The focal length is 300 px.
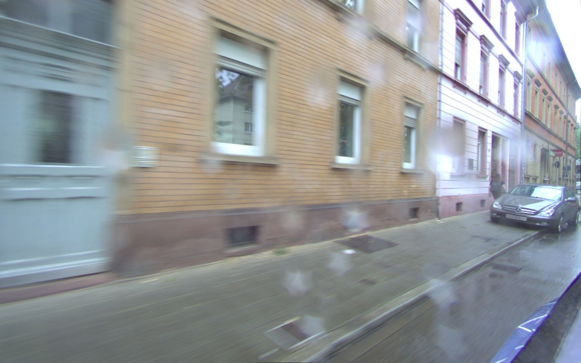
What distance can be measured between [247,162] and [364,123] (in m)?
3.47

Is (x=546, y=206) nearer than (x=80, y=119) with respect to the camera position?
No

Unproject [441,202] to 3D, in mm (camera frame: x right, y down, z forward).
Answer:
(5023, 757, 9705)

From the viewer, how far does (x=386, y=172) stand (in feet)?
25.4

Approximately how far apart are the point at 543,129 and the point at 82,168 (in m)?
28.3

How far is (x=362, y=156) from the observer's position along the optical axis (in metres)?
7.16

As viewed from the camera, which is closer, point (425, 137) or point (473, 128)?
point (425, 137)

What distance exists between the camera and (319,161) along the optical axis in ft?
19.7

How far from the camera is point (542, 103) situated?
21250mm

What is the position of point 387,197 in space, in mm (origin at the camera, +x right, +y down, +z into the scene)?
(2617, 492, 7780)

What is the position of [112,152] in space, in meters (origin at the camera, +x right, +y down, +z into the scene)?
(-2.17, -0.30, 3.74)

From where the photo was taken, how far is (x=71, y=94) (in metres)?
3.52

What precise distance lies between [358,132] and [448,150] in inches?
193

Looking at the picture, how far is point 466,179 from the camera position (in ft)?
38.1

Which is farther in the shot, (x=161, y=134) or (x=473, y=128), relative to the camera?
(x=473, y=128)

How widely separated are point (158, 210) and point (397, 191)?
627cm

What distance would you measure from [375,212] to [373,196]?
382mm

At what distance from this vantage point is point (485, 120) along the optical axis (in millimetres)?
12973

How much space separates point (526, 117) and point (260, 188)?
1953 centimetres

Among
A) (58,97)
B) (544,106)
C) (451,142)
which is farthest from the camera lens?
(544,106)

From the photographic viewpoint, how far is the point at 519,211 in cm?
940

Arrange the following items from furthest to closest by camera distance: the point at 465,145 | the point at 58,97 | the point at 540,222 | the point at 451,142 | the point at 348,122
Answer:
1. the point at 465,145
2. the point at 451,142
3. the point at 540,222
4. the point at 348,122
5. the point at 58,97

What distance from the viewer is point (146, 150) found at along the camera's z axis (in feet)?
12.8
